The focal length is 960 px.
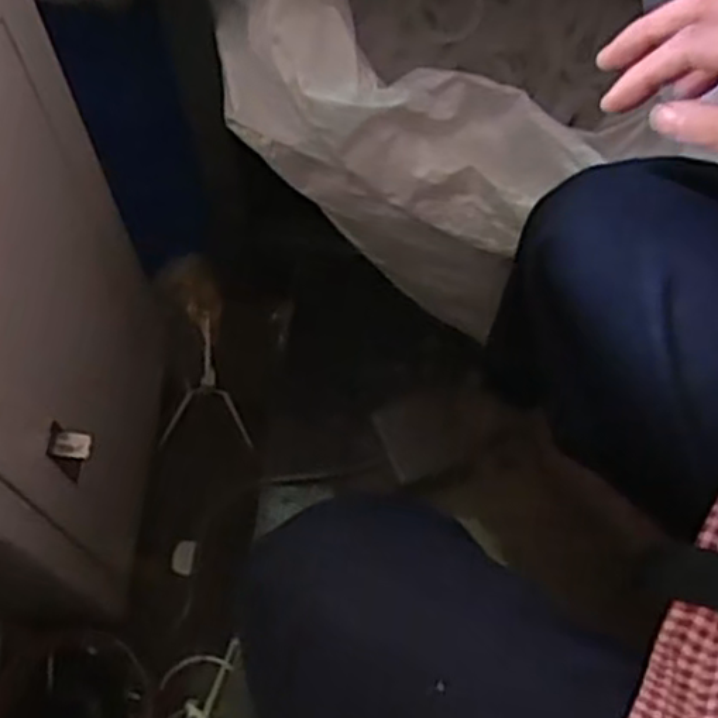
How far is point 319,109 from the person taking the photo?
64.6cm

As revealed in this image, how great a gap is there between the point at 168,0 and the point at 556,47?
1.126ft

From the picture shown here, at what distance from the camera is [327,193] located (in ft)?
2.428

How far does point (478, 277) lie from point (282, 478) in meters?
0.290

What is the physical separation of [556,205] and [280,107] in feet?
0.758

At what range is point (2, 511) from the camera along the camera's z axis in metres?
0.598

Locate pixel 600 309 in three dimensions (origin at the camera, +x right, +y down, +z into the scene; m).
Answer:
(0.131, -0.028, 0.527)

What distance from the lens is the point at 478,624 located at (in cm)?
46.3

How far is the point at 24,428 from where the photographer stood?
2.090 feet

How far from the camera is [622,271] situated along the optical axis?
51.8cm

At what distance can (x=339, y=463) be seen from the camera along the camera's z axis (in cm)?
94.0

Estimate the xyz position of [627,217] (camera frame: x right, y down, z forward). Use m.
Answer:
(0.144, -0.077, 0.521)

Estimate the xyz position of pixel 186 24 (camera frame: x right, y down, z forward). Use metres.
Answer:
(-0.136, -0.265, 0.742)

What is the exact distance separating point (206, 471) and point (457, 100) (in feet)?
1.865

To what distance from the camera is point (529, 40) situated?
2.763 feet

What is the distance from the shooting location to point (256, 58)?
0.675m
